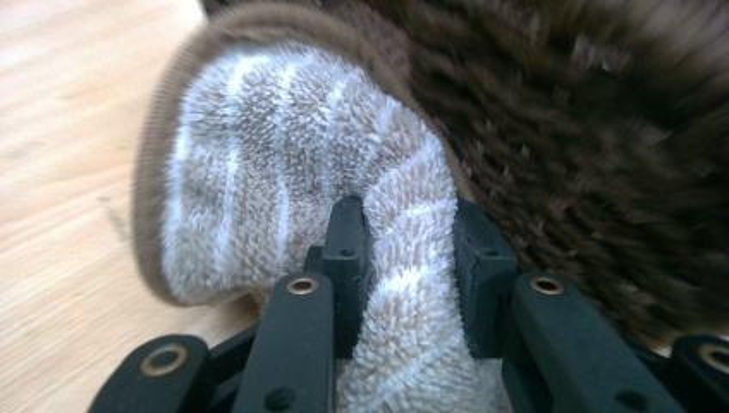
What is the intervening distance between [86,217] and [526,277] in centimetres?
18.5

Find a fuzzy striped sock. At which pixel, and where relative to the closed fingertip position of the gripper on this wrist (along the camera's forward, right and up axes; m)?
(293,162), offset (-0.015, -0.029, 0.019)

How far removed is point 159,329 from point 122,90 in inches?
5.76

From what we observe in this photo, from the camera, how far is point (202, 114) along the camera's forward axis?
9.7cm

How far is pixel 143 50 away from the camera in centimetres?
23.2

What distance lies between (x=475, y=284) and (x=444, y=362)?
0.017 m

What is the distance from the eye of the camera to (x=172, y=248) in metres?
0.098

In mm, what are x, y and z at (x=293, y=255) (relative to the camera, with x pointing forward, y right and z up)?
(102, -20, -13)

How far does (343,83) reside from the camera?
96 millimetres

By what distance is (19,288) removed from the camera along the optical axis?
0.150 metres

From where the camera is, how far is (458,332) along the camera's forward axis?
8.0 centimetres

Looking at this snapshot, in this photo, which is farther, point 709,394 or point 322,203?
point 322,203

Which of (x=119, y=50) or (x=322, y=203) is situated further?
(x=119, y=50)

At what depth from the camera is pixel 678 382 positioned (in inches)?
2.37

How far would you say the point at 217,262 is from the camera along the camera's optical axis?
4.00 inches

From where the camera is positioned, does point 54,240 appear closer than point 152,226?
No

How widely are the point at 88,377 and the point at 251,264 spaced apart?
8.9 centimetres

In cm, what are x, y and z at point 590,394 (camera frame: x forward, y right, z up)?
(4.9, 3.0, -2.5)
